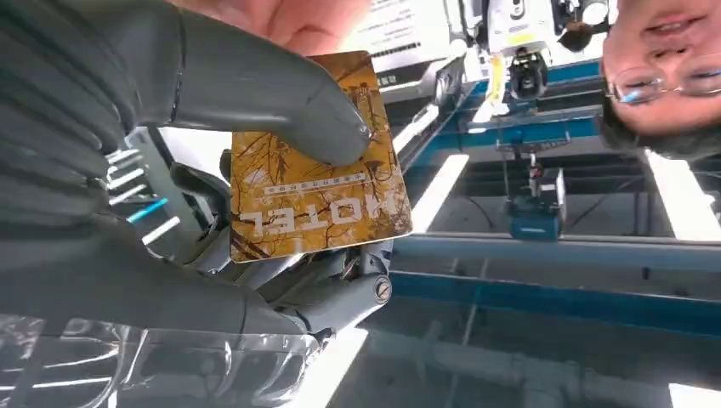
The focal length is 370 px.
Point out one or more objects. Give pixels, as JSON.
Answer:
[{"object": "card", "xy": [317, 198]}]

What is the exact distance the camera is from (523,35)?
5.480 feet
